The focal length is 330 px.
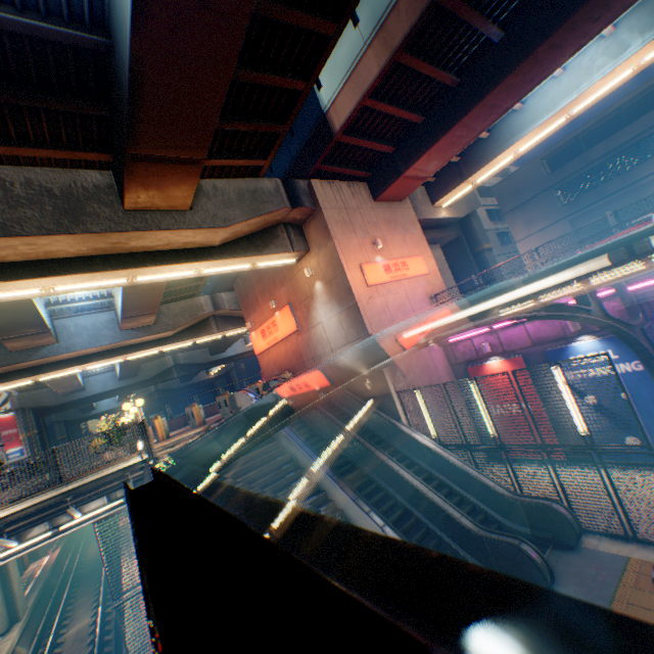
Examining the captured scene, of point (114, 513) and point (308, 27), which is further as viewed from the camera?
point (114, 513)

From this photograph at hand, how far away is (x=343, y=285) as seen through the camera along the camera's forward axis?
14656 millimetres

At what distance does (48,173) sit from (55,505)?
1140 centimetres

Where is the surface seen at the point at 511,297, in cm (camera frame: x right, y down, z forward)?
(164, -26, 291)

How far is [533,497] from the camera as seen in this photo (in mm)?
9664

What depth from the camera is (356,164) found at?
619 inches

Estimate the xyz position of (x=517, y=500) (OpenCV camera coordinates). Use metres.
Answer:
(5.69, 5.17, 9.76)

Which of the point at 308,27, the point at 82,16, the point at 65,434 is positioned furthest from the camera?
the point at 65,434

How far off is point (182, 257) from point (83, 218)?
130 inches

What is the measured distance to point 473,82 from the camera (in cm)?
1189

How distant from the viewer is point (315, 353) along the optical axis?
699 inches

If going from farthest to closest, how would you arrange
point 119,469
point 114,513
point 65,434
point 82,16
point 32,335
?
point 65,434 → point 32,335 → point 119,469 → point 114,513 → point 82,16

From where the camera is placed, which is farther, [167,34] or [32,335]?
[32,335]

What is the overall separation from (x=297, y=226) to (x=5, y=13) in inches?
430

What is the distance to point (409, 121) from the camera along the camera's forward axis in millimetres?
13523

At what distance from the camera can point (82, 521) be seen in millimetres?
13562

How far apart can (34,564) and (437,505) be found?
3489 centimetres

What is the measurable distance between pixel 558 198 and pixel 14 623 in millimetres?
46732

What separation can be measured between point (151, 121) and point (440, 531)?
44.8ft

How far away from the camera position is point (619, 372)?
35.7 ft

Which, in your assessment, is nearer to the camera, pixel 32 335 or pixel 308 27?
pixel 308 27

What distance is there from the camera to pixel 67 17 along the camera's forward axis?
22.0ft

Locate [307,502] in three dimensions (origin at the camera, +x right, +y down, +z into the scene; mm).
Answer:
(-635, 5581, 10414)
